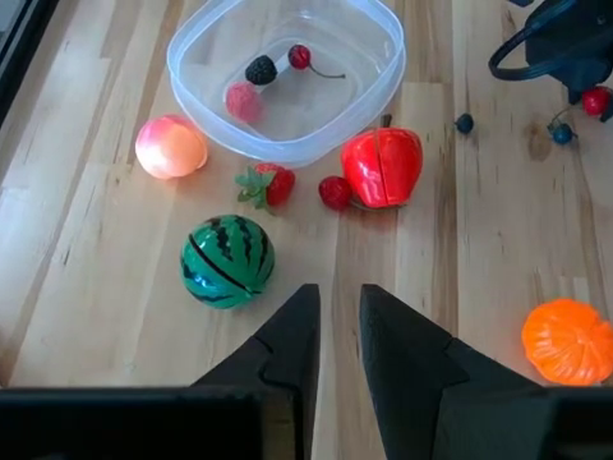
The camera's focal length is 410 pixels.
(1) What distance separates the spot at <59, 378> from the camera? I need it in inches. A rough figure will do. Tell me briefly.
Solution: 11 inches from the camera.
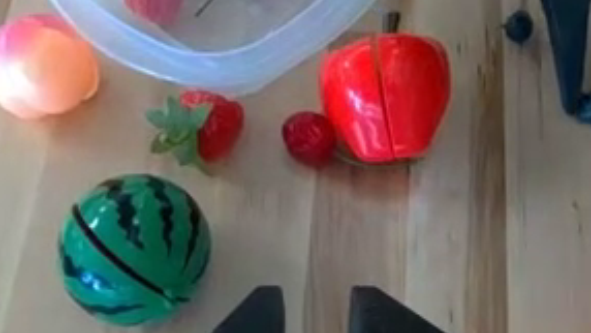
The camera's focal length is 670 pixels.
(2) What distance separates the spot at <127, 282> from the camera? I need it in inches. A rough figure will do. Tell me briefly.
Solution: 10 inches from the camera.
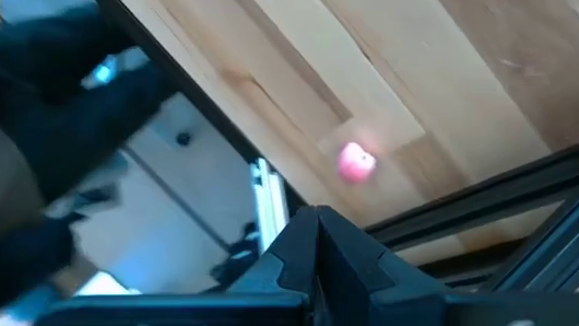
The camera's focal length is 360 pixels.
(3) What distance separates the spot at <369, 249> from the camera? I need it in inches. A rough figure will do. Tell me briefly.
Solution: 3 inches from the camera.
